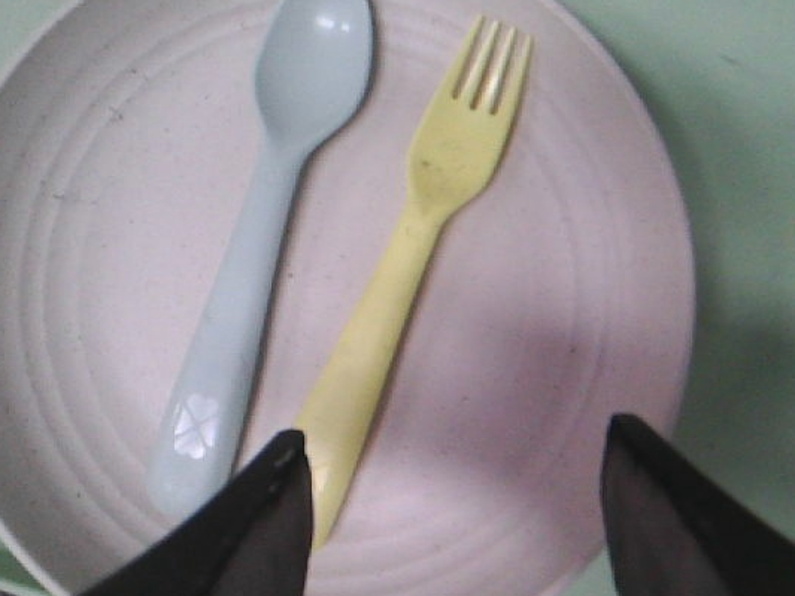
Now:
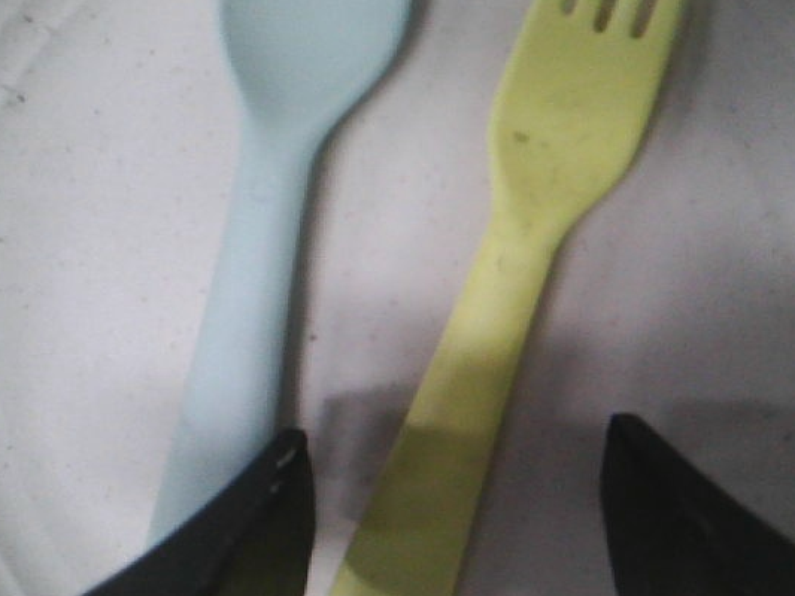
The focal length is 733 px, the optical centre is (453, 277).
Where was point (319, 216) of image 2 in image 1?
[301, 201]
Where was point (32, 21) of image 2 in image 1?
[135, 72]
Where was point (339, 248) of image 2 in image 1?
[312, 221]
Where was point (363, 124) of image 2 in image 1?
[333, 149]
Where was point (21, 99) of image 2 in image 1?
[120, 117]
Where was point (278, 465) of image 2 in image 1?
on the gripper
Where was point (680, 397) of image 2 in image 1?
[511, 322]
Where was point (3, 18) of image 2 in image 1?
[118, 68]
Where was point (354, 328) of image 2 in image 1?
[317, 271]
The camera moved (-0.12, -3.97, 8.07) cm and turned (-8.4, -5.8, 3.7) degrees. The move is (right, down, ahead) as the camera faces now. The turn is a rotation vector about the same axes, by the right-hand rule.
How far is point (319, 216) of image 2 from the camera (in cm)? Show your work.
Same point in image 1: (301, 201)
Lens distortion: small
Without the rotation = (301, 201) rotated by (8.4, 5.8, -3.7) degrees = (366, 100)
Parallax in y = 100 - 216 = -116 px
Pixels from centre = 100 - 277 = -177 px
Depth = (focal length * move down - pixels from centre * move ahead) / parallax = (733 * (-3.97) - (-177) * 8.07) / (-116) = (-2910.01 - (-1428.39)) / (-116) = -1481.62 / (-116) = 12.8 cm
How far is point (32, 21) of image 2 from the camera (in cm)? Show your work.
Same point in image 1: (135, 72)
Lens distortion: small
Without the rotation = (135, 72) rotated by (8.4, 5.8, -3.7) degrees = (190, -19)
Parallax in x = 190 - 32 = 158 px
Pixels from centre = 190 - 453 = -263 px
Depth = (focal length * move right - pixels from centre * move ahead) / parallax = (733 * (-0.12) - (-263) * 8.07) / 158 = (-87.96 - (-2122.41)) / 158 = 2034.45 / 158 = 12.9 cm
